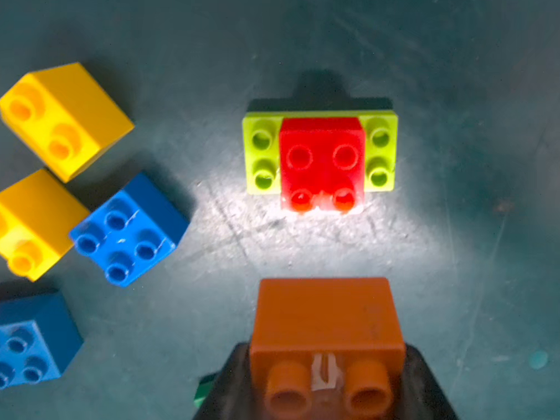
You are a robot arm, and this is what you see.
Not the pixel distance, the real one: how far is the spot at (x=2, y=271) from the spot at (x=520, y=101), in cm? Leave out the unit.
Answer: 24.7
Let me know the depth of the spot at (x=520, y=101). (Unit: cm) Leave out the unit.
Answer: 14.2
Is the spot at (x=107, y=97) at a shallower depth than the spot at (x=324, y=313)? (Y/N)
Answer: N
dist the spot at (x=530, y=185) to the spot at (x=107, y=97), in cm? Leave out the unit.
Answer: 18.7
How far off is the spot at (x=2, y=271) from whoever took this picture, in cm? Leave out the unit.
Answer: 19.9
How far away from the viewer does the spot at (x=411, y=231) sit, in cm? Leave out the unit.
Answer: 17.1
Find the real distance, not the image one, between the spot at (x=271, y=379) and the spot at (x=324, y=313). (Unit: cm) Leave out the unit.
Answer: 1.7
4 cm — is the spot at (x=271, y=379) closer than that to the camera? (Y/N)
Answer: N
